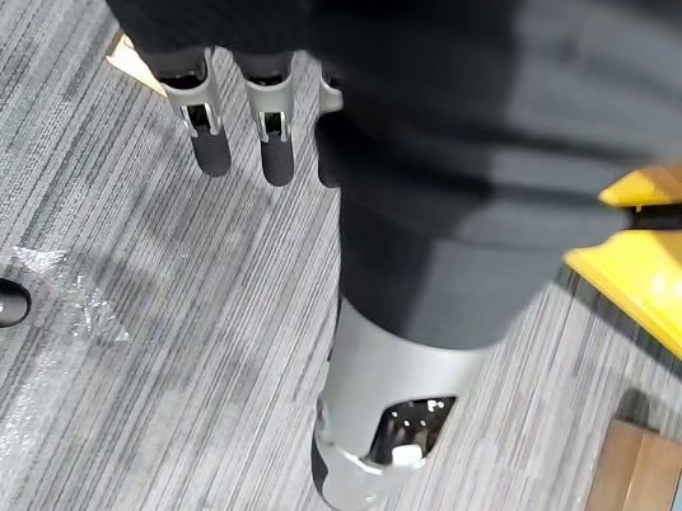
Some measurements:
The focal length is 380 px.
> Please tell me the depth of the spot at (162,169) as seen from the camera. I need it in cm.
61.1
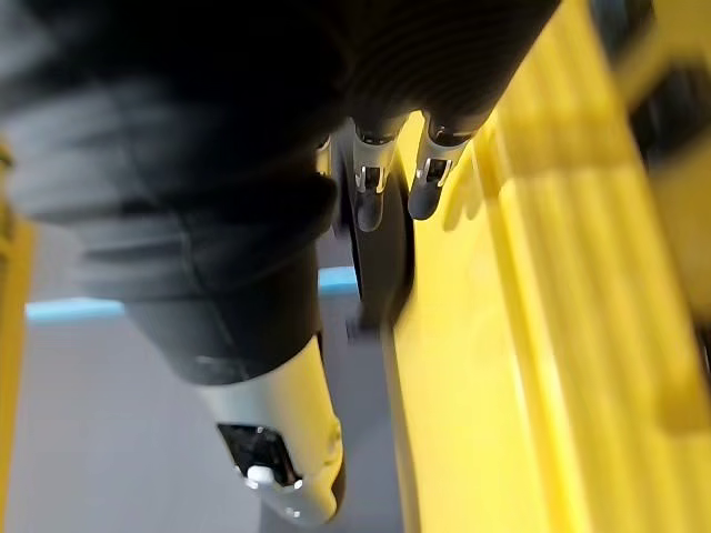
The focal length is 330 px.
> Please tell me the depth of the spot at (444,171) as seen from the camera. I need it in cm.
13.6
